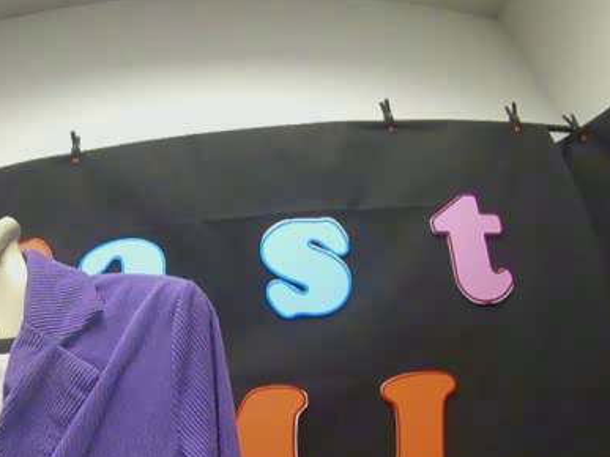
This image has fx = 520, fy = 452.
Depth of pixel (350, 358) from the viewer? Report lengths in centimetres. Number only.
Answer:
107.5
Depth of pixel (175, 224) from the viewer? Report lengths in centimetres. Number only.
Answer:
118.8
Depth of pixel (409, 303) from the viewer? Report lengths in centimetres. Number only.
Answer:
114.5
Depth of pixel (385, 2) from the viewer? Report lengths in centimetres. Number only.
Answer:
254.4
